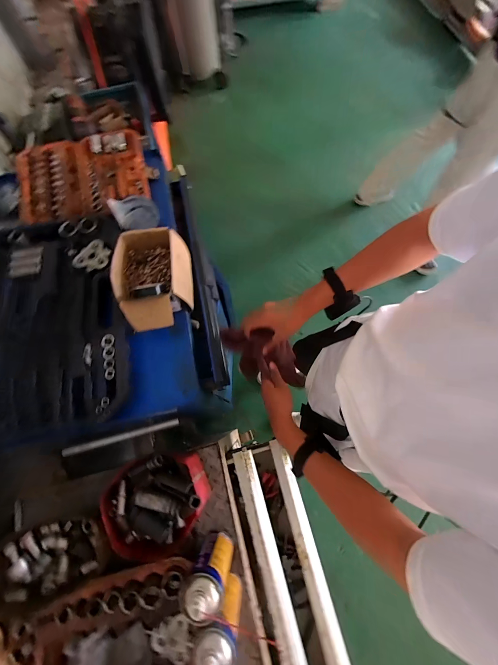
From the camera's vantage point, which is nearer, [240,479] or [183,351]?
[183,351]

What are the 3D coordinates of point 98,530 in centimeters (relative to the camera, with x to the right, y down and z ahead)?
(-30.1, 39.4, 51.3)

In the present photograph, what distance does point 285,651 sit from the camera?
0.550 meters

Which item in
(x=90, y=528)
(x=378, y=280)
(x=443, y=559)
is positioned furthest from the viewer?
(x=90, y=528)

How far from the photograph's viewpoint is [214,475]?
0.590 m

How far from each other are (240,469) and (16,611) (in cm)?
47.7

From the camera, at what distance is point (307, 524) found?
0.702 meters

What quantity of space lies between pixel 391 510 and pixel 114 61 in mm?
2290

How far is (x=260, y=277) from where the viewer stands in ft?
5.561

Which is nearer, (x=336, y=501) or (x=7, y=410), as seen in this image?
(x=336, y=501)

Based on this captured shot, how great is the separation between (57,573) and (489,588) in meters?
0.699

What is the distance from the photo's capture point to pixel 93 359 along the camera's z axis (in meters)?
0.495

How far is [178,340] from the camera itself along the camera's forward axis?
547 millimetres

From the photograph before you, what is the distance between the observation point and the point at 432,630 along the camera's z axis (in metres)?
0.254

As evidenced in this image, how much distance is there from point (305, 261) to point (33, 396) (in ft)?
5.262

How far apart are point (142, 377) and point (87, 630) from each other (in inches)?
19.21

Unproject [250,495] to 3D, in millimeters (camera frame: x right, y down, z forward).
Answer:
(5, 410, 648)

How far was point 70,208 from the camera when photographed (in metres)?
0.630

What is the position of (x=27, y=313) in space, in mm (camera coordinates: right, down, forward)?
(-456, -39, 530)

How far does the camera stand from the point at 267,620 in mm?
563

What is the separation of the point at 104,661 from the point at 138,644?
0.062 m

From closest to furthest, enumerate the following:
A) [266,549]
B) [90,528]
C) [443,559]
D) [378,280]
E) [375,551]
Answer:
1. [443,559]
2. [375,551]
3. [378,280]
4. [90,528]
5. [266,549]

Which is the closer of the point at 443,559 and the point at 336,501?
the point at 443,559
